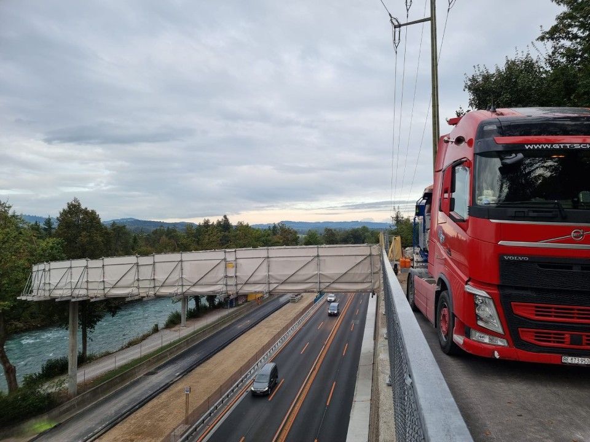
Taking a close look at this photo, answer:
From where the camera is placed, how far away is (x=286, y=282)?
23891 millimetres

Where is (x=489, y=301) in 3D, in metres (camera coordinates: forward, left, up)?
(5.05, -2.64, -1.09)

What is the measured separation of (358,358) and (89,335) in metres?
33.5

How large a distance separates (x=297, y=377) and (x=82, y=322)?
2140 centimetres

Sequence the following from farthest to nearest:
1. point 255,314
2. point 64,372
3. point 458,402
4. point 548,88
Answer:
point 255,314
point 64,372
point 548,88
point 458,402

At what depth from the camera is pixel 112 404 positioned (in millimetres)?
23734

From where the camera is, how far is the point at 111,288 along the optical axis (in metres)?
28.3

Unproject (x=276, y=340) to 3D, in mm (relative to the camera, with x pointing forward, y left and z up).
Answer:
(37656, 1895, -12087)

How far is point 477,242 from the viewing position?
5.21 meters

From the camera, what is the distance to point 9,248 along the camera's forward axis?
93.7ft

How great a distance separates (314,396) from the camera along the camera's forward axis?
80.3ft

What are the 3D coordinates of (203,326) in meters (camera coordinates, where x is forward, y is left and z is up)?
(42.09, 10.32, -11.98)

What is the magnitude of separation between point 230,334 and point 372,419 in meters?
31.7

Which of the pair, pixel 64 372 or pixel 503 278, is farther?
pixel 64 372

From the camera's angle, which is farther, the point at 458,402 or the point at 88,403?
the point at 88,403

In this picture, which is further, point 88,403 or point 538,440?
point 88,403

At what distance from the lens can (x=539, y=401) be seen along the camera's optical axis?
460 centimetres

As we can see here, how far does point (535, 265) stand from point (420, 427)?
416 centimetres

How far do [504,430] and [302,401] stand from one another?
21695mm

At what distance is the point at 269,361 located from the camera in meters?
32.5

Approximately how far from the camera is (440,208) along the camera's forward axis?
7227mm

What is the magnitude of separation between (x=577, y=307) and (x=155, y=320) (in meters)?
52.6

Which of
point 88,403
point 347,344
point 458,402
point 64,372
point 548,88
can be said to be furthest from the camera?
point 347,344
